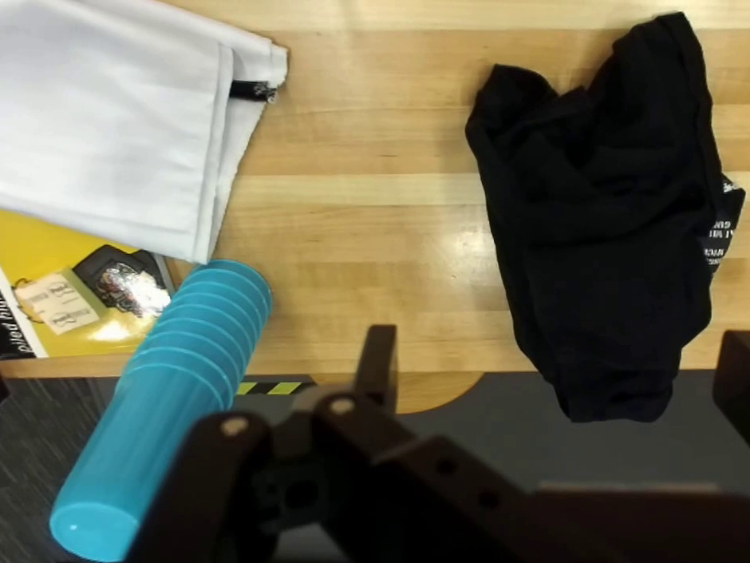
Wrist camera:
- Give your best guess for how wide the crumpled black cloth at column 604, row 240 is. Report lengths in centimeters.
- I'd say 19.4 cm.
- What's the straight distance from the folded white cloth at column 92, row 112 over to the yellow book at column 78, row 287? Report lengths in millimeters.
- About 163 mm apart.
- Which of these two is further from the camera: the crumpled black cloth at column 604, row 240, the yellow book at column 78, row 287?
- The yellow book is deeper.
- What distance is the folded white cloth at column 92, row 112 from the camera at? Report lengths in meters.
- It's about 0.398 m away.
